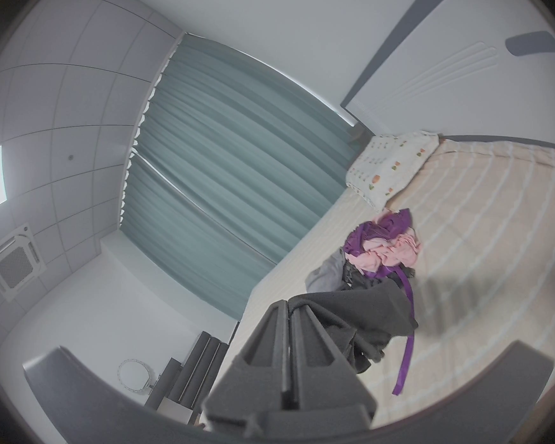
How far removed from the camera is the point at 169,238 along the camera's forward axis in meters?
2.213

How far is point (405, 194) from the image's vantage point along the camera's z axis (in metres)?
0.567

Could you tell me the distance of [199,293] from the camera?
2.571 metres

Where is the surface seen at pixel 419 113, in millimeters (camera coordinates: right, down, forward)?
(586, -448, 456)

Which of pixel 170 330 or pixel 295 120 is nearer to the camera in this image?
pixel 295 120

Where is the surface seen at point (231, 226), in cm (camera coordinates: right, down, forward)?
(-55.9, 6.0, 194.5)

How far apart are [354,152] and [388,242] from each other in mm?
1290

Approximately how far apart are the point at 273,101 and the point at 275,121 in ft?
0.652

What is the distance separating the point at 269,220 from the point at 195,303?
2053 mm

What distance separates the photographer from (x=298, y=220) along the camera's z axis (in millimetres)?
1783

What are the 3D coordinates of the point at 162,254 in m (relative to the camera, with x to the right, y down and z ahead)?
(-1.903, 0.537, 2.379)

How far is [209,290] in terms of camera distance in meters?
2.489

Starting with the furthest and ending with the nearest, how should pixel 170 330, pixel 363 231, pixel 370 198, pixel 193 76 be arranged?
1. pixel 170 330
2. pixel 193 76
3. pixel 370 198
4. pixel 363 231

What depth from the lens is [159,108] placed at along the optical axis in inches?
58.83

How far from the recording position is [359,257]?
52.1 centimetres

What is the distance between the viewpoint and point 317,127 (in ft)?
4.575

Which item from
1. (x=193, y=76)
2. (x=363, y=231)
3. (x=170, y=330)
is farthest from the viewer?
(x=170, y=330)

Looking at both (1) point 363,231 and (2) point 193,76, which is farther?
(2) point 193,76

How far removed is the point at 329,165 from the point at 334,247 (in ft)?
3.200

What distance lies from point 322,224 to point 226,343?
2.531 m

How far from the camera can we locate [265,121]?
1439mm

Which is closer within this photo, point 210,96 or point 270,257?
point 210,96

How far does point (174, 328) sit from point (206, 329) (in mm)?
553
